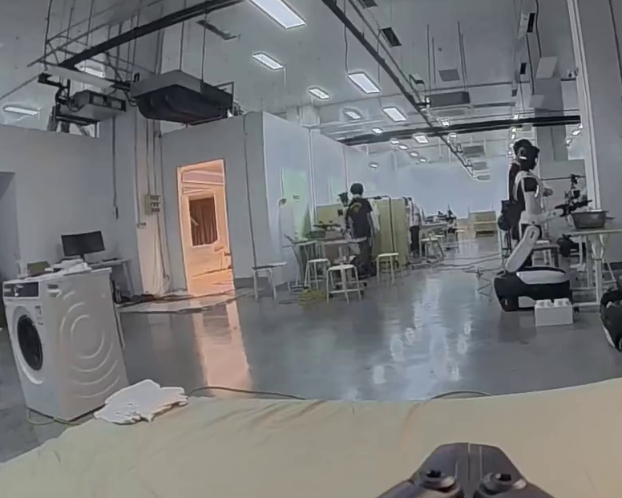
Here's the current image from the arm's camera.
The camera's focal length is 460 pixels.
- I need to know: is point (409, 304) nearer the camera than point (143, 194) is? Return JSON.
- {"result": true}
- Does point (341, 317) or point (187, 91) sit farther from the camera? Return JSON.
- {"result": "point (187, 91)"}
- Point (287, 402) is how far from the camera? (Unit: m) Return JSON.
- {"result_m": 1.29}
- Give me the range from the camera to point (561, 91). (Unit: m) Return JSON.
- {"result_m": 6.67}
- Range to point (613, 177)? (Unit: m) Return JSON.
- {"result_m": 5.00}
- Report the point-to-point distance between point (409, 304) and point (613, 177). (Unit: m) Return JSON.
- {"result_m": 3.23}
